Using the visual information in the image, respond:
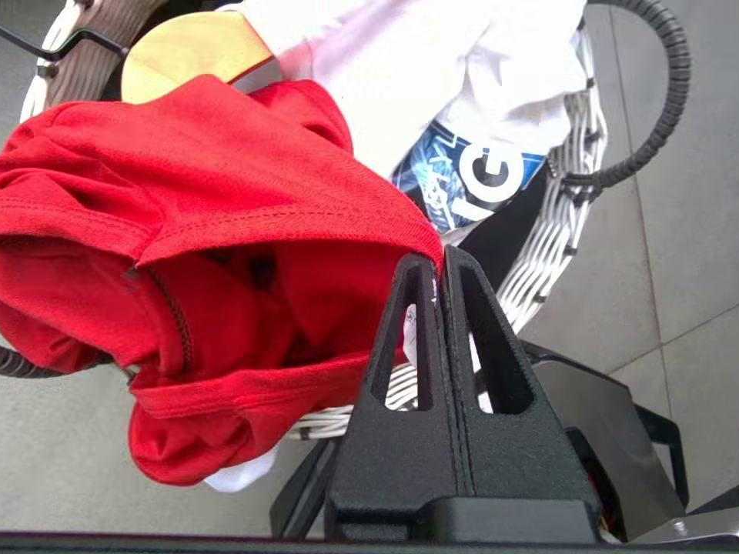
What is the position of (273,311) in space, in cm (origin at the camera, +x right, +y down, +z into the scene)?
(-4.5, 1.6, 23.9)

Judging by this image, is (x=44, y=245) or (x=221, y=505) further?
(x=221, y=505)

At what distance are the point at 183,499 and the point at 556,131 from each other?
25.95 inches

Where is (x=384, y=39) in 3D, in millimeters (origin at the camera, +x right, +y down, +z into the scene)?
(10, -155, 328)

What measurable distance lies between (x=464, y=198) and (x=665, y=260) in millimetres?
739

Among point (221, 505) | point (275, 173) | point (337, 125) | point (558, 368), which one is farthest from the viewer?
point (221, 505)

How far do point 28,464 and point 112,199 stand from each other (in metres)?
0.603

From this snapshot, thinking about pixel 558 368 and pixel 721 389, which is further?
pixel 721 389

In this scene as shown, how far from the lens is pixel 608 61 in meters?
0.775

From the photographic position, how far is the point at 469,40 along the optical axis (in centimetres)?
32.7

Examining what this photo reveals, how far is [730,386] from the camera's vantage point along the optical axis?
108.4 centimetres

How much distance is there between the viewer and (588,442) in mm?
585

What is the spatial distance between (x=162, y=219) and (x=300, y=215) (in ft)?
0.176

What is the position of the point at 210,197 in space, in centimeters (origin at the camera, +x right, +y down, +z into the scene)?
(-5.7, -2.9, 18.3)

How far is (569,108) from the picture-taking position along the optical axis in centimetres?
37.8

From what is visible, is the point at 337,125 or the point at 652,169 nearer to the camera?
the point at 337,125

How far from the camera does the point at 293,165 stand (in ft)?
0.609

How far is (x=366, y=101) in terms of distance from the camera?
0.332 meters

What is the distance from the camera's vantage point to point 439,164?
0.353 metres

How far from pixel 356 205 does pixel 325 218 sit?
12 millimetres

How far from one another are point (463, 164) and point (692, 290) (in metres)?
0.834

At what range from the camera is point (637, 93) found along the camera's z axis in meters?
0.807

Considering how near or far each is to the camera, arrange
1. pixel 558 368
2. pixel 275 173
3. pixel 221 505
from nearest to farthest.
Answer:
pixel 275 173 < pixel 558 368 < pixel 221 505
